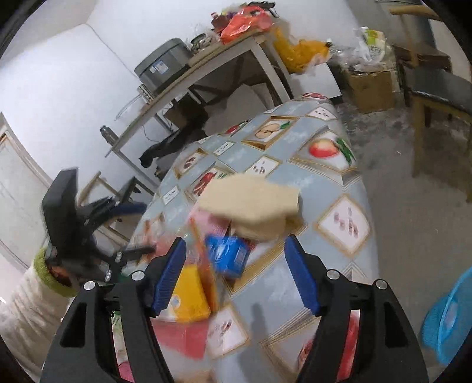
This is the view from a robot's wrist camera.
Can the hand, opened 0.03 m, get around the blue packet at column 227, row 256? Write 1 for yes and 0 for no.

0

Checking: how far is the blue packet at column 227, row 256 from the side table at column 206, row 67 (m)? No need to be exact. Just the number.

0.64

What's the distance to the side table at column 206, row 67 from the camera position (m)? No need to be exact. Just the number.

0.54

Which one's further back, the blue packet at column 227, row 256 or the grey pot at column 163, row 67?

grey pot

